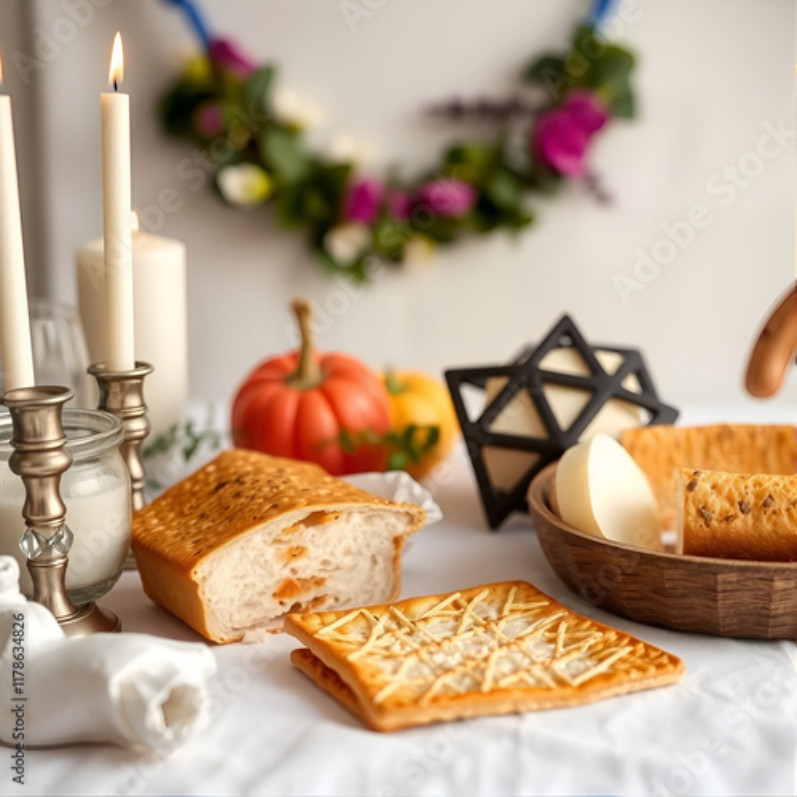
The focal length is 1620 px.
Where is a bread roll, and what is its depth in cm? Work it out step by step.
Location: (266, 545)
Edge pixels: (136, 552), (420, 526)
Size in the image = sqrt((420 - 136)**2 + (552 - 526)**2) = 285 px
Real size ~ 14.1 cm
Depth = focal length * real size / size in the image = 1620 * 14.1 / 285 = 80.1 cm
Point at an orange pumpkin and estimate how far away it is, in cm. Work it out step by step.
Location: (313, 407)
Edge pixels: (243, 384), (386, 431)
Size in the image = sqrt((386 - 243)**2 + (431 - 384)**2) = 151 px
Real size ~ 9.5 cm
Depth = focal length * real size / size in the image = 1620 * 9.5 / 151 = 101.9 cm
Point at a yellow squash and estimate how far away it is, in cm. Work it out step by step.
Location: (421, 415)
Edge pixels: (407, 372), (439, 461)
Size in the image = sqrt((439 - 407)**2 + (461 - 372)**2) = 95 px
Real size ~ 6.3 cm
Depth = focal length * real size / size in the image = 1620 * 6.3 / 95 = 107.4 cm
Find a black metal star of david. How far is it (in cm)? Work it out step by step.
Location: (544, 410)
Edge pixels: (469, 453), (639, 353)
Size in the image = sqrt((639 - 469)**2 + (453 - 353)**2) = 197 px
Real size ~ 11.6 cm
Depth = focal length * real size / size in the image = 1620 * 11.6 / 197 = 95.4 cm
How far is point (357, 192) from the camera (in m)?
1.34
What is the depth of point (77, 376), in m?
0.98
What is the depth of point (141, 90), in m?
1.34
